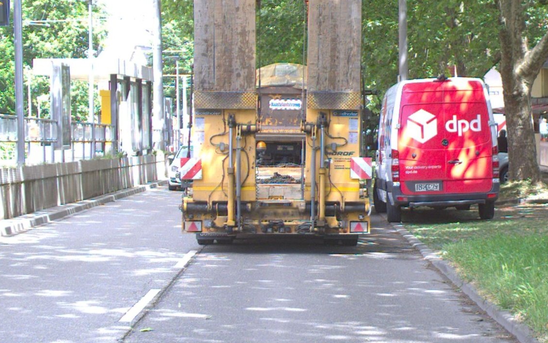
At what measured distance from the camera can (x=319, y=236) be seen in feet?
72.0

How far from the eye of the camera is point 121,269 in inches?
768

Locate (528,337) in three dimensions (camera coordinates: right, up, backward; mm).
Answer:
(1941, -1256, -12683)

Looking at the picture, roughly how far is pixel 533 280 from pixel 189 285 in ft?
13.6

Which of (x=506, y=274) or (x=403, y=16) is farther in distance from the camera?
(x=403, y=16)

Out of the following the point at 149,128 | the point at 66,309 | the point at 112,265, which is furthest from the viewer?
the point at 149,128

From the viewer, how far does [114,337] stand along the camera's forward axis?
1304cm

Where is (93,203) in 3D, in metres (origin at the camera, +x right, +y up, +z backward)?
(-3.84, -0.66, -35.42)

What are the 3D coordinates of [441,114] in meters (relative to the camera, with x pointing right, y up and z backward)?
(2.99, 1.01, -29.62)

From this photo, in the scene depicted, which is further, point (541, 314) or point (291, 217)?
point (291, 217)

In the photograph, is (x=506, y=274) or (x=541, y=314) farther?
(x=506, y=274)

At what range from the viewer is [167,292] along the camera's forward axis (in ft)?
55.5

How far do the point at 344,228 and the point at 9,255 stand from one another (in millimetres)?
4364

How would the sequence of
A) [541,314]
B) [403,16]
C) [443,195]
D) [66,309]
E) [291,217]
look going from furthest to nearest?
1. [403,16]
2. [443,195]
3. [291,217]
4. [66,309]
5. [541,314]

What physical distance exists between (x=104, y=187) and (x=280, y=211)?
17957 mm

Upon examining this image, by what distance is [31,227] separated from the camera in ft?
88.0

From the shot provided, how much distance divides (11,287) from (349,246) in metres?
7.66

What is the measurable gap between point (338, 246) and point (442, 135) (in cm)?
621

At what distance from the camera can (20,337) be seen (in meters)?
13.0

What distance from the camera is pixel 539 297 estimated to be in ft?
43.3

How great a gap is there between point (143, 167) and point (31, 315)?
3375cm

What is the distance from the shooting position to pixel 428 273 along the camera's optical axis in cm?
1963

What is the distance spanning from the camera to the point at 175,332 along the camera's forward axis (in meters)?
13.5
